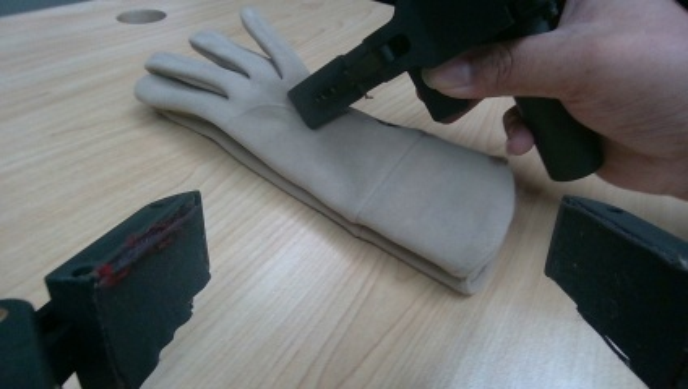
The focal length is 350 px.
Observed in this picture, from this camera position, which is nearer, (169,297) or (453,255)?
(169,297)

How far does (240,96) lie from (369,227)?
4.30 inches

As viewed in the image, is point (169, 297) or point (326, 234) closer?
point (169, 297)

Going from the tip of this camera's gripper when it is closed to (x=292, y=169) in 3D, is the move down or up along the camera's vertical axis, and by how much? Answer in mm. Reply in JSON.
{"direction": "up", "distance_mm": 21}

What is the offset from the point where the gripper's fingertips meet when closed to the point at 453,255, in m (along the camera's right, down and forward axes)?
(0.037, 0.018, 0.036)

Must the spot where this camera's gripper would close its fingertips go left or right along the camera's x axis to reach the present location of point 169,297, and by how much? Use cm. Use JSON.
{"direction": "left", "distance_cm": 4.8}

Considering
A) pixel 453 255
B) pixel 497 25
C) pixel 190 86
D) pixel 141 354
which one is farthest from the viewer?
pixel 190 86

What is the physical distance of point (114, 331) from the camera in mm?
62

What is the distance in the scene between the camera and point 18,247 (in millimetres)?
158

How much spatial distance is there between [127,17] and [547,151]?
432 millimetres

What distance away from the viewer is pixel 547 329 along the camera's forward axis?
0.144 metres

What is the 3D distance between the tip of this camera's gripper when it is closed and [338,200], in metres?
0.062

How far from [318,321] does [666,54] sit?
0.521 ft

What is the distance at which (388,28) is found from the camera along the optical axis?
135 mm

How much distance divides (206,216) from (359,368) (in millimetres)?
105

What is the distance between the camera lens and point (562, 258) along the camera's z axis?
84 millimetres

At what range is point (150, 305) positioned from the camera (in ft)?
0.233

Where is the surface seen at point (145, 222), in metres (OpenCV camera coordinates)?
(-0.042, 0.006, 0.074)

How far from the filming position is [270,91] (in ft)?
0.677

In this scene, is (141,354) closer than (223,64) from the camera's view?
Yes

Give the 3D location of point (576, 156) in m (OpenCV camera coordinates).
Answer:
(0.108, -0.018, 0.162)

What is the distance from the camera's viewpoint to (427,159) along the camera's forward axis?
176 mm

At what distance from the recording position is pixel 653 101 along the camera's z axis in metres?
0.128

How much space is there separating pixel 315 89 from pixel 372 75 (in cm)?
3.8

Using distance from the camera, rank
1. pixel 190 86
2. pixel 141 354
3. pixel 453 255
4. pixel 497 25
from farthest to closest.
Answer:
1. pixel 190 86
2. pixel 453 255
3. pixel 497 25
4. pixel 141 354

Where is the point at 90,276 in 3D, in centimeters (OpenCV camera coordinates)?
(-4.2, 1.3, 5.8)

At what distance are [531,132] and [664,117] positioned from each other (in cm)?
4.8
